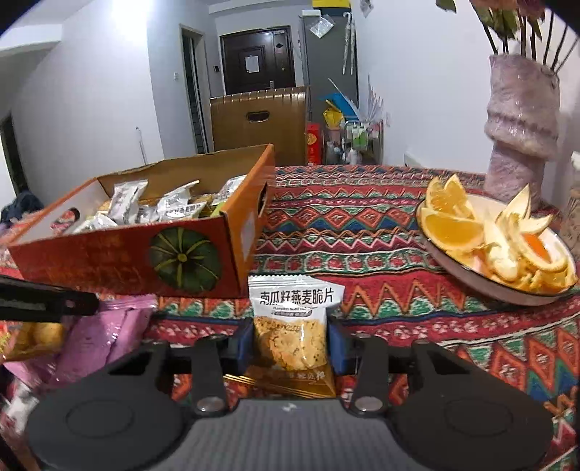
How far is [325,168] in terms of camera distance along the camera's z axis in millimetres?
445

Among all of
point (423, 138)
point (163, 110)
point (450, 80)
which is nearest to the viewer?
point (450, 80)

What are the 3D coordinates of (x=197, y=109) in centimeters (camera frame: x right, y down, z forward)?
(-123.7, -200.3, 300.4)

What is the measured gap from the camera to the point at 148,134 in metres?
2.18

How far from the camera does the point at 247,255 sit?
0.687 feet

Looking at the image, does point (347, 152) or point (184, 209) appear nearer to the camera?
point (184, 209)

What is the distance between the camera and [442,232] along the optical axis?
20.0 cm

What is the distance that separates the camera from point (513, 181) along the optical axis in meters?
0.28

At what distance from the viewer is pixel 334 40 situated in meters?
1.93

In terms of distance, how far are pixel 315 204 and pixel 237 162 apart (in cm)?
12.3

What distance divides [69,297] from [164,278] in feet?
0.25

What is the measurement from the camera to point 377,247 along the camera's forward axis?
0.769 ft

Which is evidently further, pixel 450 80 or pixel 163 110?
pixel 163 110

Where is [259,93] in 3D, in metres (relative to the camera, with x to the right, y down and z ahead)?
(-0.122, -0.648, 0.889)

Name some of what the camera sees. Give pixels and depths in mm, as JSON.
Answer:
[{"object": "box", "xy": [120, 261], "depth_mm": 180}]

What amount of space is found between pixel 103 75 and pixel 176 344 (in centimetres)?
312.0

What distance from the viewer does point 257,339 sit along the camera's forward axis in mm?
126

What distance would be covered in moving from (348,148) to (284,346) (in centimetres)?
181.3
